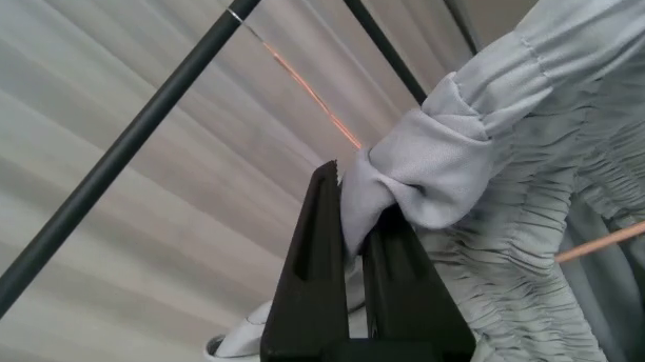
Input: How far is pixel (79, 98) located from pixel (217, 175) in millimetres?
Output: about 414 millimetres
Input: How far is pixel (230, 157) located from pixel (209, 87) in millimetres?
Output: about 223 millimetres
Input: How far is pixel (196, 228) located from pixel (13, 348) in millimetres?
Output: about 513 millimetres
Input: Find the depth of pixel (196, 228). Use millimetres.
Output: about 1063 millimetres
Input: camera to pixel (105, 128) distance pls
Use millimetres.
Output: about 858 millimetres
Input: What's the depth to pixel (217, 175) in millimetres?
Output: about 1080 millimetres
